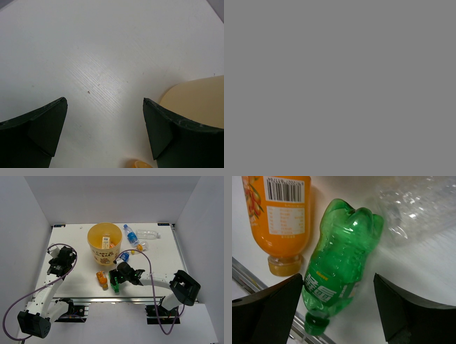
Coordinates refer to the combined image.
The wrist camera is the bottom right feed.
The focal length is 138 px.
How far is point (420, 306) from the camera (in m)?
0.066
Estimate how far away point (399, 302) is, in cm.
8.3
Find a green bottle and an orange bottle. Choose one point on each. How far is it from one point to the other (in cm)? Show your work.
Green bottle: pixel (340, 260), depth: about 13.1 cm
Orange bottle: pixel (279, 221), depth: about 13.0 cm
Offset across the image: about 6.9 cm
Depth offset = 13.1 - 13.0 = 0.1 cm
Straight-line distance = sqrt(offset across the image^2 + depth offset^2) = sqrt(6.9^2 + 0.1^2) = 6.9 cm
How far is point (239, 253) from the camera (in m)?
0.230
